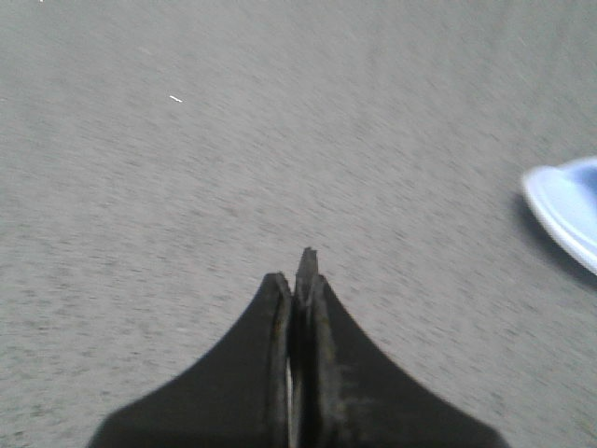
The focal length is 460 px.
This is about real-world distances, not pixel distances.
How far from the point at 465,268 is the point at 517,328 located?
46mm

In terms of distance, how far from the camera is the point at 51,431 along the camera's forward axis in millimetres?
224

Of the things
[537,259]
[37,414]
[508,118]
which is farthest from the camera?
[508,118]

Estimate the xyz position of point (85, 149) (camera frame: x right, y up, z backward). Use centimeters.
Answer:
(-17.7, 4.4, -38.0)

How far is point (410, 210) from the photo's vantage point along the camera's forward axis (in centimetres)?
32.9

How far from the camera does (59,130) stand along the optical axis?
0.399 m

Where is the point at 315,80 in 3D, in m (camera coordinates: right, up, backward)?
(0.016, 0.122, -0.455)

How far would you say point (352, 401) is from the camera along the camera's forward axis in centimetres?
6.6

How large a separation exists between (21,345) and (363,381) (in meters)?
0.253

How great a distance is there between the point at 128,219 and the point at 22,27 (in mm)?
368

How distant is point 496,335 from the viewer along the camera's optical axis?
0.260 m

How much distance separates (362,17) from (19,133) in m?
0.390

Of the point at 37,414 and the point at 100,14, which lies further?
the point at 100,14

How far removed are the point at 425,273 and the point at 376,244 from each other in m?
0.037

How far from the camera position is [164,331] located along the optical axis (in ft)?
0.860

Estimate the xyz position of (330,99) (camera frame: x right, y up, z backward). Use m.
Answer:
(0.030, 0.098, -0.432)

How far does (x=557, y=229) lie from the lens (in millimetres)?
284

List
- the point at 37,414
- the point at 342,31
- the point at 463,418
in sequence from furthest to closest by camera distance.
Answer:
the point at 342,31
the point at 37,414
the point at 463,418

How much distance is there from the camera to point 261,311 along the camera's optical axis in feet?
0.325

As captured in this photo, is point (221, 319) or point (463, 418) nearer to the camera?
point (463, 418)

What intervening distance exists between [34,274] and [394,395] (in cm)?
28.7

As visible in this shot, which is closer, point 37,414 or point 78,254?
point 37,414

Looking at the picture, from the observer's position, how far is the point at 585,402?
0.233 metres
